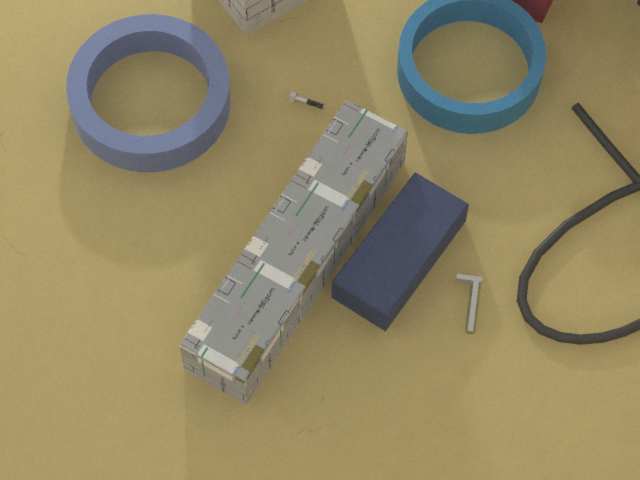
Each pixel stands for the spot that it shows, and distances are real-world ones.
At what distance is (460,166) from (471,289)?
0.09m

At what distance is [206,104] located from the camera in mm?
1045

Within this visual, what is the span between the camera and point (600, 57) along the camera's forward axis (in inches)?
42.92

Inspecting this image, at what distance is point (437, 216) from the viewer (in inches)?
39.82

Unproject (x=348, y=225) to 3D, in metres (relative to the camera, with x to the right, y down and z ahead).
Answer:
(0.017, -0.009, 0.997)

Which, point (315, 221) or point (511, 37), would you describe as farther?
point (511, 37)

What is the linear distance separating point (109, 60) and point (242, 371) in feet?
0.80

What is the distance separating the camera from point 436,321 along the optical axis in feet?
3.31

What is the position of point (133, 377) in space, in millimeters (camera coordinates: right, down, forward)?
(-109, 80, 992)

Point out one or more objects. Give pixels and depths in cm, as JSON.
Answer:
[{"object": "hex key", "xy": [472, 299], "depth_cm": 100.9}]

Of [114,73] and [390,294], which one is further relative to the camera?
[114,73]

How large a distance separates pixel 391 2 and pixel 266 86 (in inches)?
4.06

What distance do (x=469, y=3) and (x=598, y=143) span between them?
122 millimetres

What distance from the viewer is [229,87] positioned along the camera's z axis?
41.67 inches

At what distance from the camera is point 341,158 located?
101.0cm

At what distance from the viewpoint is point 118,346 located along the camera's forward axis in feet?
3.28

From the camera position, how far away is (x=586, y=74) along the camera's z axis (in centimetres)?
108.5
